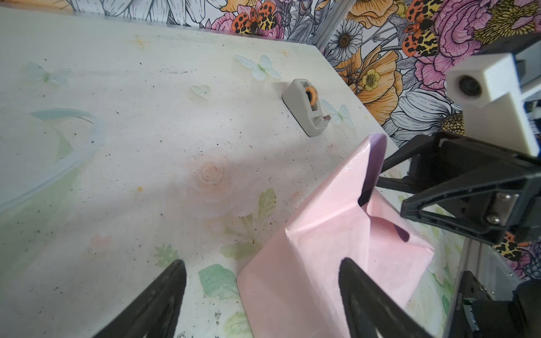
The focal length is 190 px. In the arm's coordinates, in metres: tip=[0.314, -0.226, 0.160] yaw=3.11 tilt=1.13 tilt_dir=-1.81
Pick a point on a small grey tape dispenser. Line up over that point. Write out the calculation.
Small grey tape dispenser: pixel (299, 94)
Going straight down, the gripper lands at: (207, 292)
Gap right in the picture: about 0.133 m
Gap up in the picture: about 0.332 m
Picture right, in the arm's axes = (cos(yaw), sin(yaw)) = (cos(3.11), sin(3.11)) = (-1.000, 0.032)
Picture up, in the arm's axes = (-sin(yaw), cos(yaw)) = (-0.032, -1.000)
Move = gap right * picture right + gap up * picture up = 0.133 * (-1.000, 0.032) + 0.332 * (-0.032, -1.000) = (-0.144, -0.328) m
New position = tip + move = (0.314, -0.226) + (-0.144, -0.328) = (0.170, -0.554) m
Distance to move = sqrt((-0.144)^2 + (-0.328)^2) = 0.358 m
Lined up before the move (within 0.02 m)? 0.358 >= 0.02, so no
